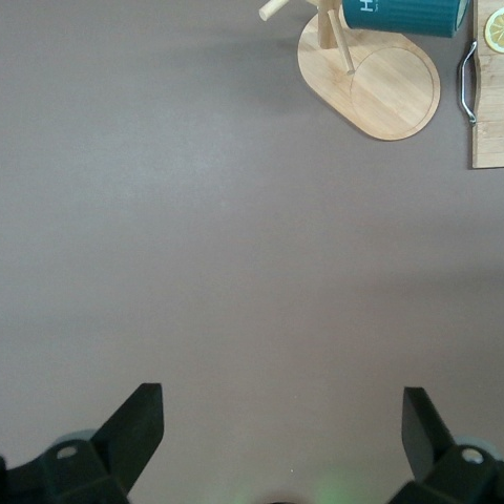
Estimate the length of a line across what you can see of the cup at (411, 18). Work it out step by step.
True size ≈ 10.1 cm
Endpoints: (344, 18), (463, 18)
Apparent size = 463 − 344 = 119 px
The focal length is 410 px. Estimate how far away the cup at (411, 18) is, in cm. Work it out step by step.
Depth = focal length × true size ÷ apparent size = 410 × 10.1 ÷ 119 = 34.8 cm
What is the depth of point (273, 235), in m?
0.63
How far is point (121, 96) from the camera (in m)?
0.59
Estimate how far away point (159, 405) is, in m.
0.15
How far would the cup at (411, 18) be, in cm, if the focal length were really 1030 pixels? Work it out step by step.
Depth = focal length × true size ÷ apparent size = 1030 × 10.1 ÷ 119 = 87.4 cm
